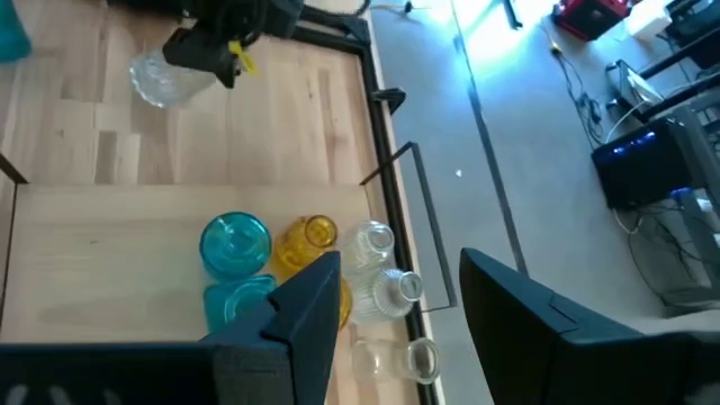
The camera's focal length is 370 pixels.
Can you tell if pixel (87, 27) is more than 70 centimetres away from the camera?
no
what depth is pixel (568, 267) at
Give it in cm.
roughly 210.3 centimetres
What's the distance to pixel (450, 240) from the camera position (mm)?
roughly 1778 millimetres
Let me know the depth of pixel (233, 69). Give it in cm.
roughly 41.3 centimetres
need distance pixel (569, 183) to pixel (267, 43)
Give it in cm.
roughly 232.5 centimetres
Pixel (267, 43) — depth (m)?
roughly 0.631 metres
